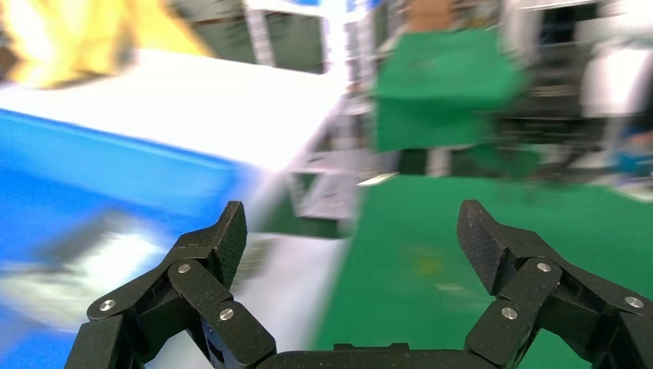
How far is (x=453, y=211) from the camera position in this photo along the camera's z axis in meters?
0.714

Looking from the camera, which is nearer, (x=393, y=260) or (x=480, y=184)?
(x=393, y=260)

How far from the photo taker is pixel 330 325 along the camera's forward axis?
533 millimetres

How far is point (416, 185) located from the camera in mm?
805

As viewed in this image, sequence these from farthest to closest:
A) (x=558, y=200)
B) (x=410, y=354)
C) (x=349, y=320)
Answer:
(x=558, y=200) → (x=349, y=320) → (x=410, y=354)

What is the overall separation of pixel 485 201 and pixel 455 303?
28.2cm

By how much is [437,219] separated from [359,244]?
0.578ft

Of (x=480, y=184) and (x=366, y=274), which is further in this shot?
(x=480, y=184)

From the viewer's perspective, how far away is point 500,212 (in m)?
0.695

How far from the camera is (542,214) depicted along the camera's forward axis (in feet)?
2.223

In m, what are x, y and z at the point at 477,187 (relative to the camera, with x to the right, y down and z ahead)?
(0.345, -0.001, 0.770)

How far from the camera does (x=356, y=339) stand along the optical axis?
1.667 feet

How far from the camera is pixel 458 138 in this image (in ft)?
4.369

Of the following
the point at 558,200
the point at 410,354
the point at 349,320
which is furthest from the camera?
the point at 558,200

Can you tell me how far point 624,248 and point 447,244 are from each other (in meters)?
0.297

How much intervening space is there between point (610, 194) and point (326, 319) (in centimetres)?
64.8

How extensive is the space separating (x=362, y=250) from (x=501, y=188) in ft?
1.189

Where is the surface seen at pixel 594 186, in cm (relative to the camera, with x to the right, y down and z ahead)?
(58.3, -0.5, 72.6)

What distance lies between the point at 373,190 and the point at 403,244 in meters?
0.190

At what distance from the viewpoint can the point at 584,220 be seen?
0.649m

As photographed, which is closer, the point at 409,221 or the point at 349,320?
the point at 349,320

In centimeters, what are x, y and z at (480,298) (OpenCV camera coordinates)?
(24.7, 17.8, 53.8)

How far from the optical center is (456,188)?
0.775 m
